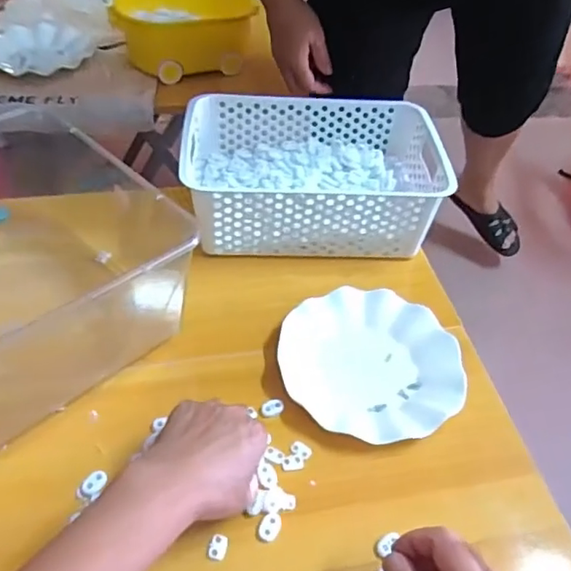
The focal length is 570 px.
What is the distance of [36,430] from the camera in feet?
1.690

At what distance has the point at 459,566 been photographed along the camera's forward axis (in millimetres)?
360

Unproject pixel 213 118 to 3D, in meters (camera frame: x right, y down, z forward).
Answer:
(-0.095, -0.221, 0.750)

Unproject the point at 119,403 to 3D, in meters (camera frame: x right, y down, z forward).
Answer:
(-0.163, 0.115, 0.555)

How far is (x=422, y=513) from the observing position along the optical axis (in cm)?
48.4

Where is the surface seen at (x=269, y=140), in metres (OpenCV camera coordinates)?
(-0.021, -0.198, 0.774)

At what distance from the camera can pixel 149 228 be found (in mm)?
711

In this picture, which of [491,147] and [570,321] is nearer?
[491,147]

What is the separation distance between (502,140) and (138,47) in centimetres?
76.3

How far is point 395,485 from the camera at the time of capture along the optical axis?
0.507 metres

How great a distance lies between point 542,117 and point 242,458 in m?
2.159

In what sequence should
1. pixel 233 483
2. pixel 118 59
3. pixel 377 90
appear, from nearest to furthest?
pixel 233 483
pixel 377 90
pixel 118 59

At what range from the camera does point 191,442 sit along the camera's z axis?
41.8 centimetres

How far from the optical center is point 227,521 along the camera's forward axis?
0.476 m

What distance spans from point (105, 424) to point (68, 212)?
0.301 meters

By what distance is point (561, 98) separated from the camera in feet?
6.986

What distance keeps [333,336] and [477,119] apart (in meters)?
0.655

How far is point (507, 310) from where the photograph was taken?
170.0 cm

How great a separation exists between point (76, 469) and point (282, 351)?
0.218m

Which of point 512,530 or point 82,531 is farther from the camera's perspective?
point 512,530

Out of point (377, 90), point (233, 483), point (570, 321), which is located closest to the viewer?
point (233, 483)

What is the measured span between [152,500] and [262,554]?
0.434ft

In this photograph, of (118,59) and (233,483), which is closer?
(233,483)
